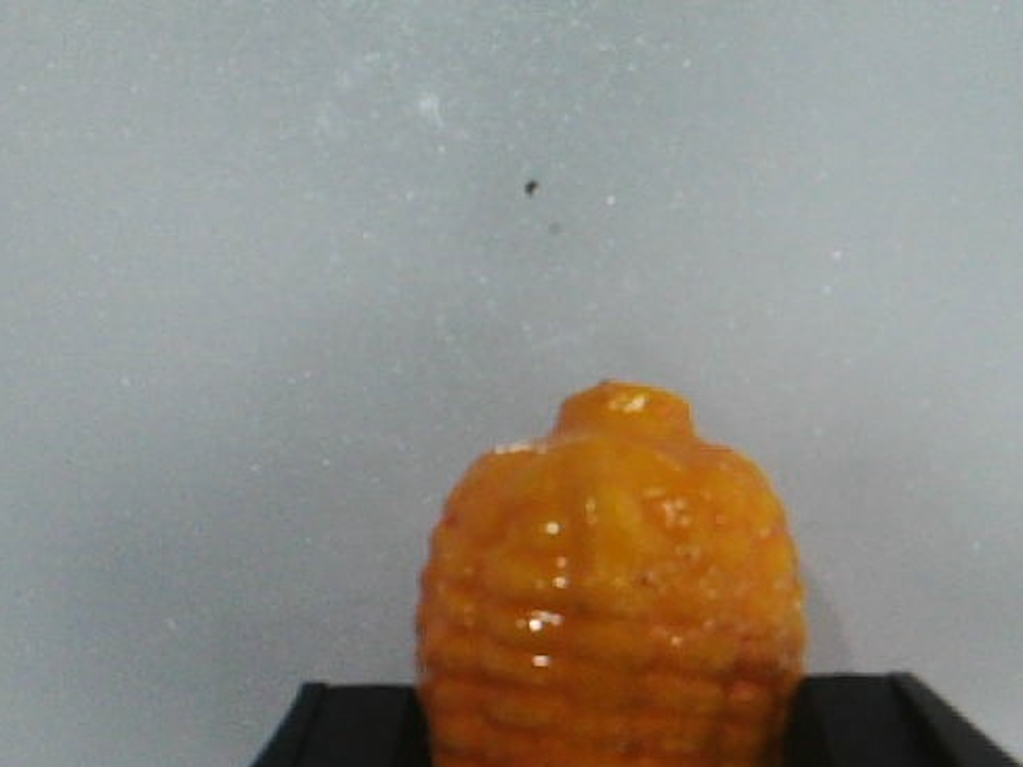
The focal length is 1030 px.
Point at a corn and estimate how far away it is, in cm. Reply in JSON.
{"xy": [610, 618], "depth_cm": 10.1}
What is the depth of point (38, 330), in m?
0.16
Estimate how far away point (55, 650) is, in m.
0.16
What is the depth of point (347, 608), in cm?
15.7
